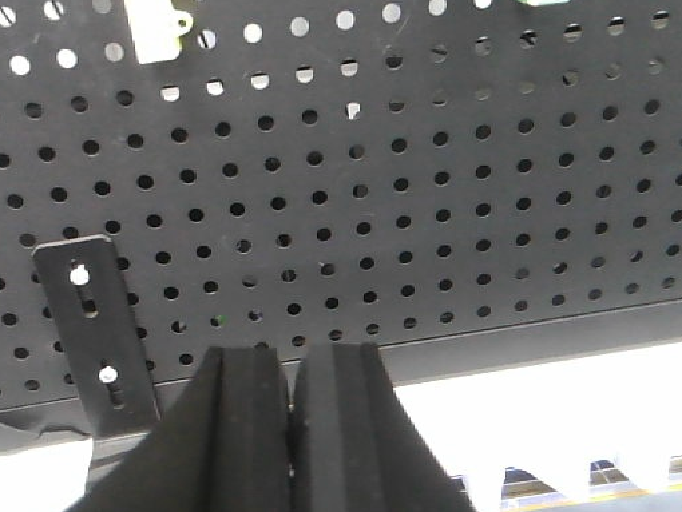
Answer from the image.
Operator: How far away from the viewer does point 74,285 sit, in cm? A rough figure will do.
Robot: 25 cm
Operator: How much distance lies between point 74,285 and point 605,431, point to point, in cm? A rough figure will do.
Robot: 22 cm
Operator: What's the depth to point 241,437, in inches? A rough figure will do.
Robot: 3 in
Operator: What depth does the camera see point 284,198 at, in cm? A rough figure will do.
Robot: 25 cm
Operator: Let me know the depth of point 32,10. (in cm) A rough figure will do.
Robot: 20 cm
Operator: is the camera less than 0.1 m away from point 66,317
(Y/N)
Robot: N
